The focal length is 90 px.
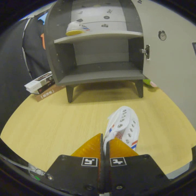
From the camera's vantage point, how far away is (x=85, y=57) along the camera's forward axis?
1.675 ft

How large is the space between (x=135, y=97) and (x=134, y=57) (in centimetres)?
24.9

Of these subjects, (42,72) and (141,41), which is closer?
(141,41)

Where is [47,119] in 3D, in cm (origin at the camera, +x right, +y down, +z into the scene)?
(-22.3, 10.6, 32.7)

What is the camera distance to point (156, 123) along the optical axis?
25.1 centimetres

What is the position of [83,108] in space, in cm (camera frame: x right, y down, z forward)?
(-6.2, 5.2, 37.5)

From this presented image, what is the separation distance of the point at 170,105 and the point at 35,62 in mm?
1192

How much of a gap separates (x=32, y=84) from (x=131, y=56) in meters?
0.635

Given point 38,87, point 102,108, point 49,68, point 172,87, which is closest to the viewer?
point 172,87

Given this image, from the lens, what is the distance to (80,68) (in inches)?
18.74

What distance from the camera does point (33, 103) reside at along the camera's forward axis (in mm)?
458

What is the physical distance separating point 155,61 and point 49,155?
46.7 cm

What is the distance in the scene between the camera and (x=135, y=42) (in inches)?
12.08

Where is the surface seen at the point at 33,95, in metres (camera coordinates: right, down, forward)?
(-0.518, -0.022, 0.557)

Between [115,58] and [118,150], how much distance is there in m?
0.564

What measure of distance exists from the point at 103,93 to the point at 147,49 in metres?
0.318

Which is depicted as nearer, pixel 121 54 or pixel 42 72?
pixel 121 54

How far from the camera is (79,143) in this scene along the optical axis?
8.90 inches

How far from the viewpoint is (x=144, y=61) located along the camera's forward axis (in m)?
0.272

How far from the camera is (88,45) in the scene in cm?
45.5

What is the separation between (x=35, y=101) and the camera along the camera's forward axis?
476mm

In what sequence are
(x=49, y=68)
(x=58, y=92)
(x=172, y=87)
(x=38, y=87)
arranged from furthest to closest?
(x=49, y=68) → (x=58, y=92) → (x=38, y=87) → (x=172, y=87)

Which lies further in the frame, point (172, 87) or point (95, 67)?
point (95, 67)
